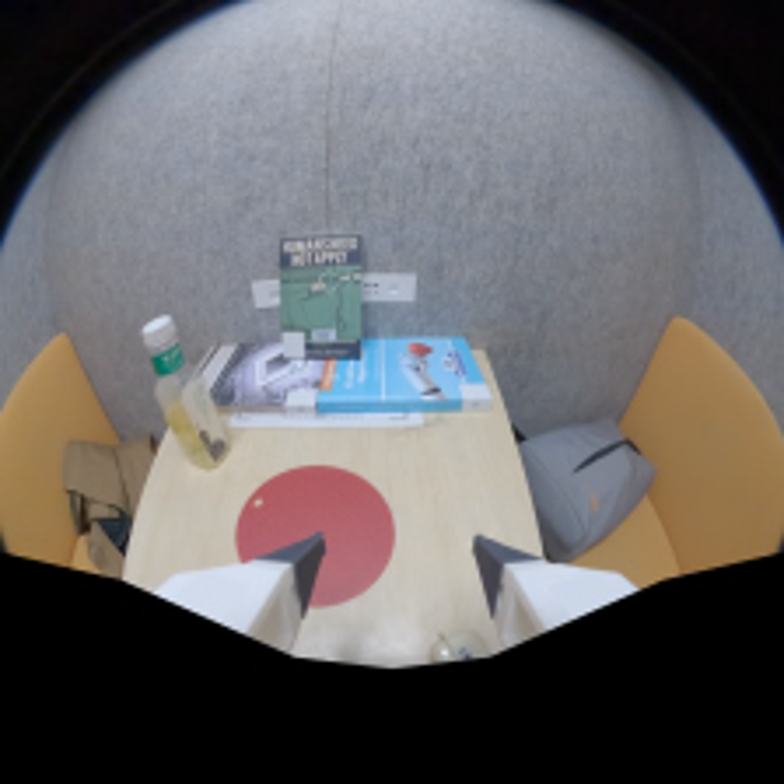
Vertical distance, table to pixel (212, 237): 10 inches
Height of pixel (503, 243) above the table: 9 inches
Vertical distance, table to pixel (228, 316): 3 inches
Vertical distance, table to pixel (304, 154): 15 inches
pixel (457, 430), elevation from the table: 0 inches
